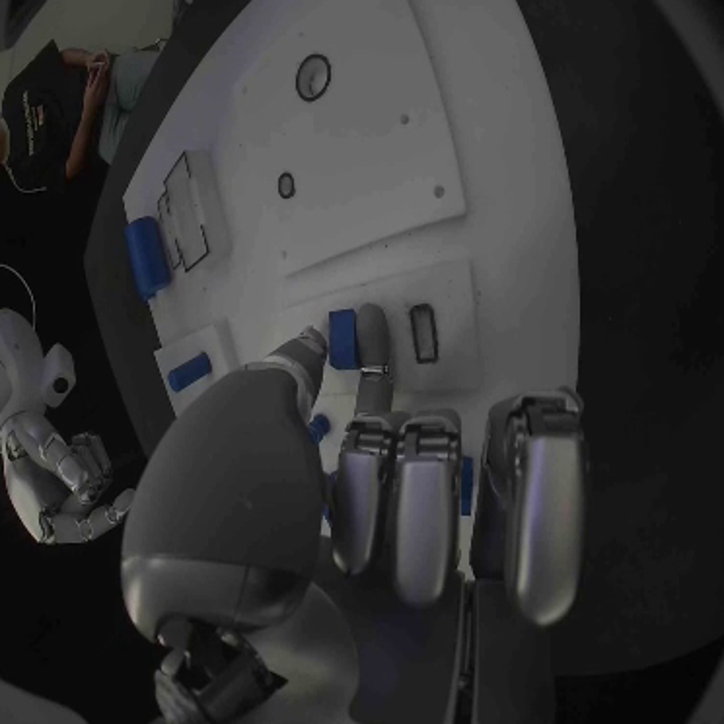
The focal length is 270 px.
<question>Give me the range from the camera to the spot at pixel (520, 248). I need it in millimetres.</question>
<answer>about 108 millimetres</answer>
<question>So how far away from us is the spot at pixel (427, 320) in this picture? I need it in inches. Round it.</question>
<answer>about 5 inches</answer>
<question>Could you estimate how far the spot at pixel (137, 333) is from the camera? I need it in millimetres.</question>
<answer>about 306 millimetres</answer>
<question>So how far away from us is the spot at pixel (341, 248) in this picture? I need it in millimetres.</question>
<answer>about 135 millimetres</answer>
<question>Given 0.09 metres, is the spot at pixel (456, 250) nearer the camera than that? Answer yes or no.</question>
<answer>no</answer>
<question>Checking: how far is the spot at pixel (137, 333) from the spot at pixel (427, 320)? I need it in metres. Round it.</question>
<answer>about 0.41 metres</answer>
